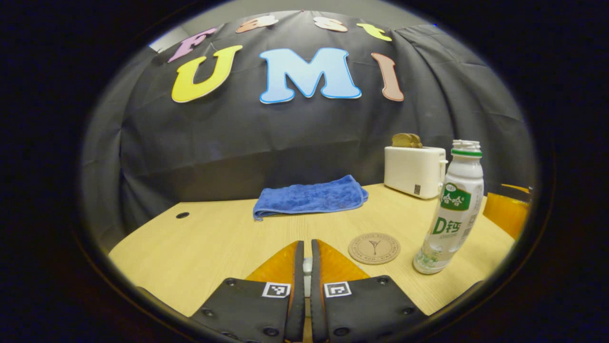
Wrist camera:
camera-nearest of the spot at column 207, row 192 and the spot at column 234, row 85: The spot at column 234, row 85
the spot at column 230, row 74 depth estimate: 43.1 centimetres
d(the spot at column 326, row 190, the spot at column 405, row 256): 34.2 centimetres
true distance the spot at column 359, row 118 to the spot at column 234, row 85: 51.1 centimetres
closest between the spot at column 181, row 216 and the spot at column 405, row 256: The spot at column 405, row 256
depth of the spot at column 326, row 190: 49.5 centimetres
